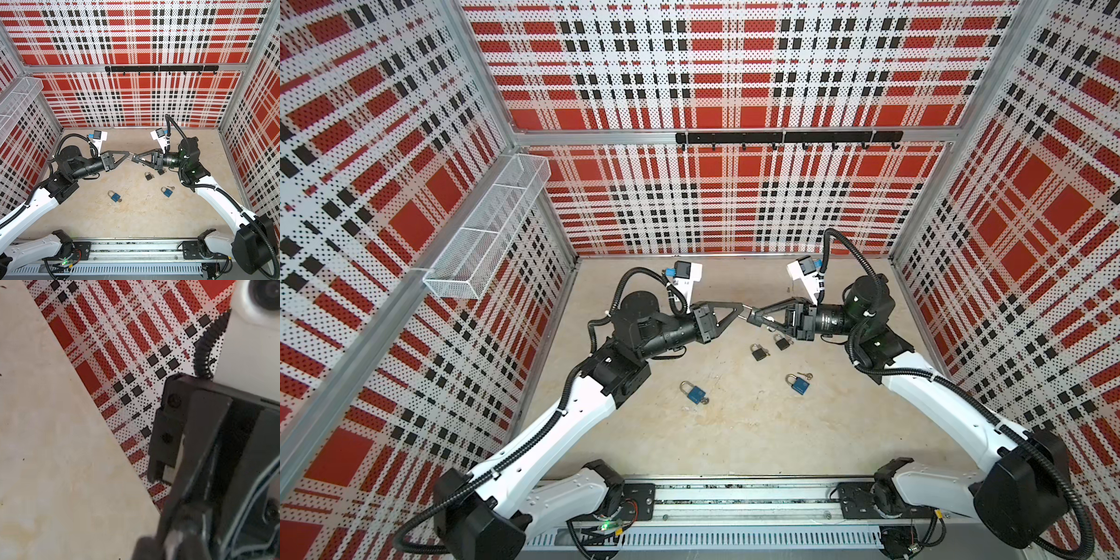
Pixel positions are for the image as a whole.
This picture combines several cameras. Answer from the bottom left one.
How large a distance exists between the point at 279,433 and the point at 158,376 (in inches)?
24.31

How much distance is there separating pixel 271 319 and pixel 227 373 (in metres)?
0.035

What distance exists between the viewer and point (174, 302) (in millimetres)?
710

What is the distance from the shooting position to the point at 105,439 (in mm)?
733

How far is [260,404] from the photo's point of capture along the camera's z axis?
17.3 centimetres

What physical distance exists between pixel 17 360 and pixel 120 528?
31.6 cm

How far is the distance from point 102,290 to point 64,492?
392 mm

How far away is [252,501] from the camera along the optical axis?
14.5 cm

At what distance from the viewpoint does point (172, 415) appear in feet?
0.668

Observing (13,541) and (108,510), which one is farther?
(108,510)

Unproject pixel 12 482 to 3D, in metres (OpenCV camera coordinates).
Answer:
(-0.170, 0.073, 0.537)

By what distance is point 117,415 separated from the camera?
0.831 m

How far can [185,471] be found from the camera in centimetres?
15.3

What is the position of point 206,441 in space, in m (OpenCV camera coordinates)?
(0.029, 0.007, 0.160)

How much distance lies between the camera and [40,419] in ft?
2.054

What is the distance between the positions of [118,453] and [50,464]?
175mm

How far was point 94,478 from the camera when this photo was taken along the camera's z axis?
66.7 cm

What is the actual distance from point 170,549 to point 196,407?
8.7 cm

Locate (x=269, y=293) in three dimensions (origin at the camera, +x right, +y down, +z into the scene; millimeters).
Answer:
(60, -55, 161)
